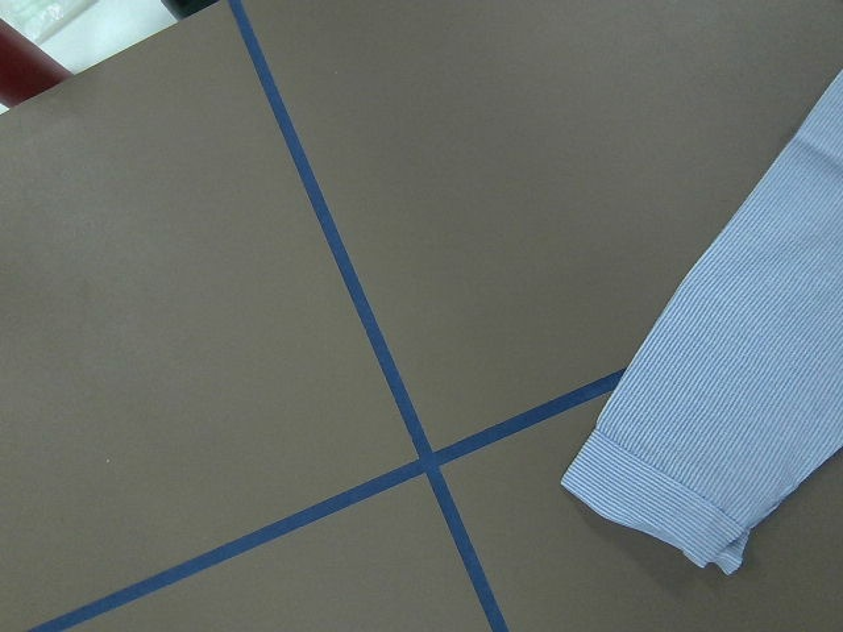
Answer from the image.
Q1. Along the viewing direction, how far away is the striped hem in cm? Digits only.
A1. 38.8

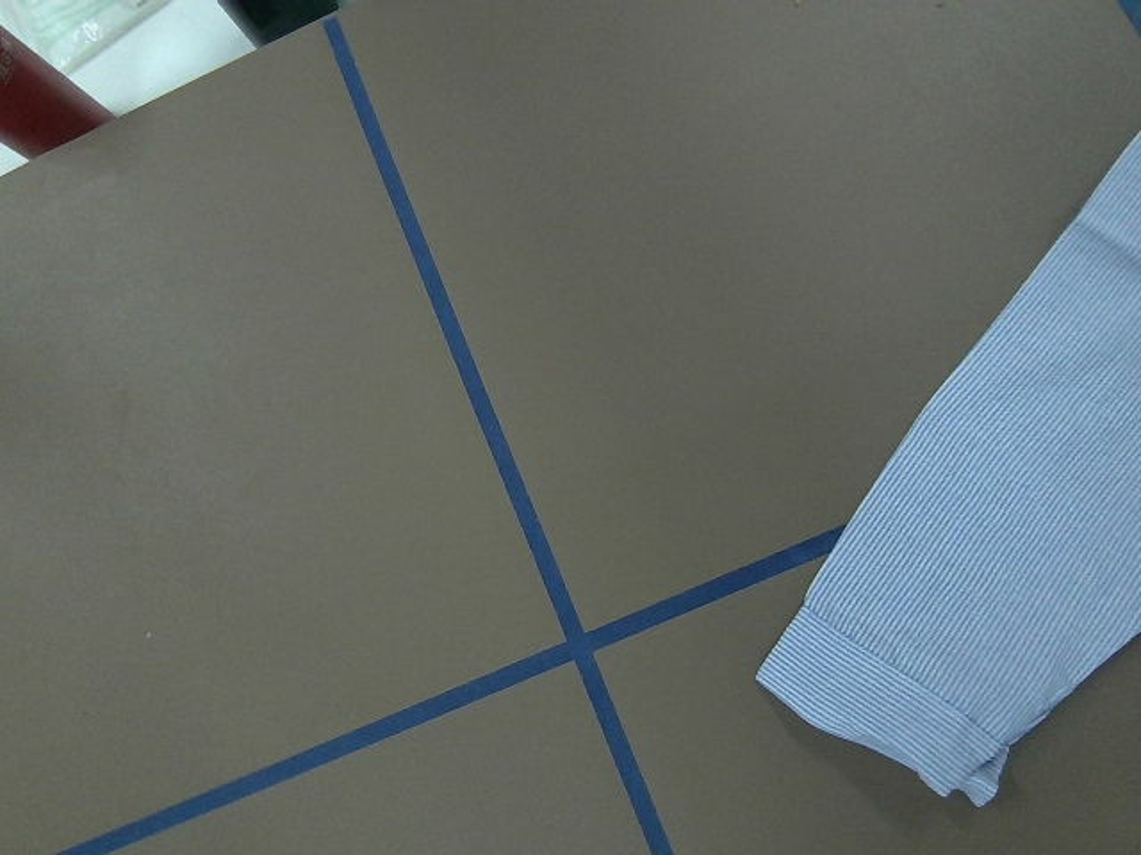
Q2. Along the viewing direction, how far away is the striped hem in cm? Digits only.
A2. 39.5

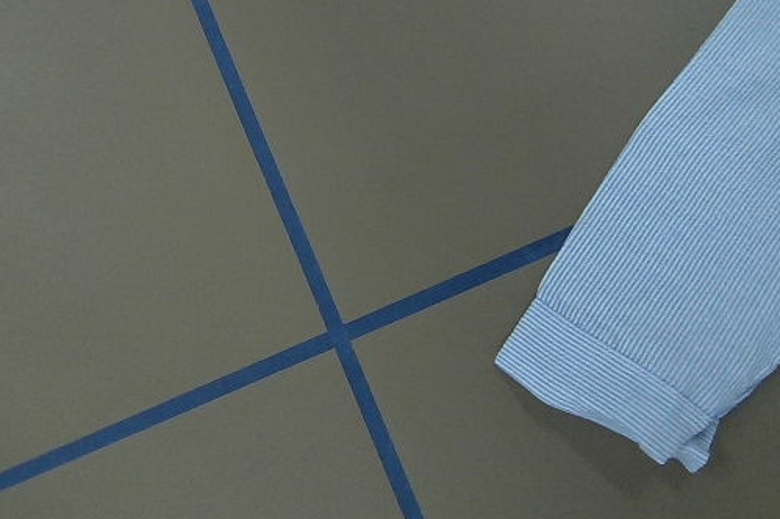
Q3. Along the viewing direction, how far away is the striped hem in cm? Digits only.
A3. 38.9

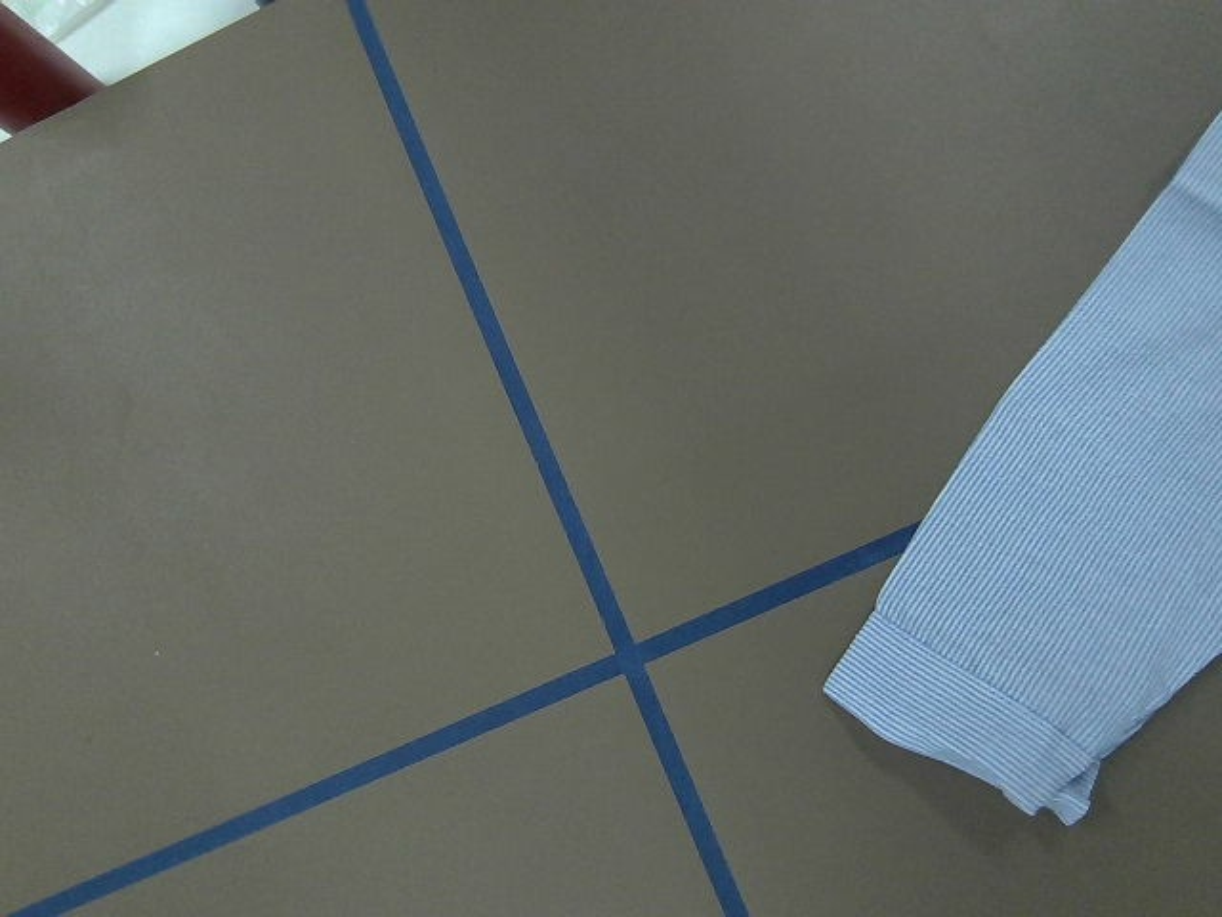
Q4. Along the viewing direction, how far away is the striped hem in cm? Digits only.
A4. 38.2

